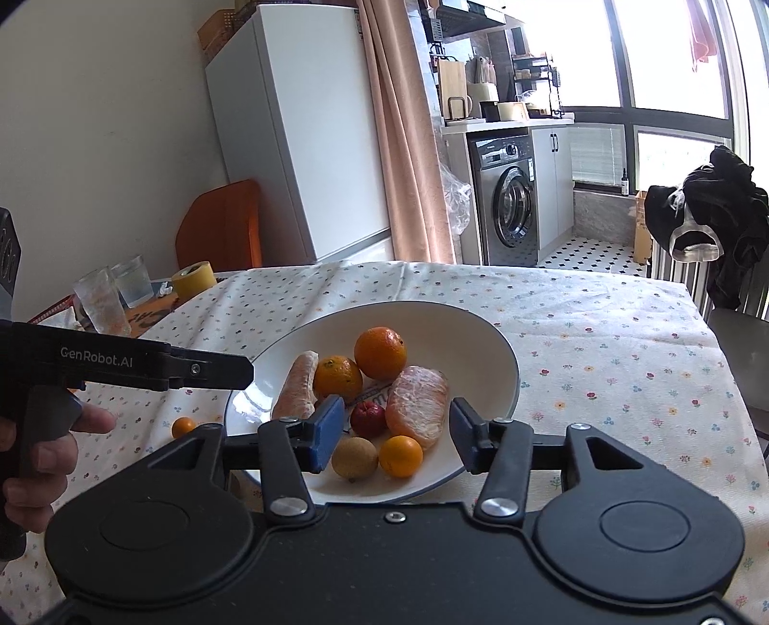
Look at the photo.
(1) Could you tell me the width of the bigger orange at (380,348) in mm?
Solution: 40 millimetres.
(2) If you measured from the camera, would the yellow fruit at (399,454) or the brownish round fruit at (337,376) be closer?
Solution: The yellow fruit.
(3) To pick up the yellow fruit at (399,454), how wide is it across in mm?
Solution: 25 millimetres.
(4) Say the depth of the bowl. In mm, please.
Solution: 287 millimetres.
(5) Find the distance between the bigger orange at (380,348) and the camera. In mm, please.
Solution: 267 millimetres.
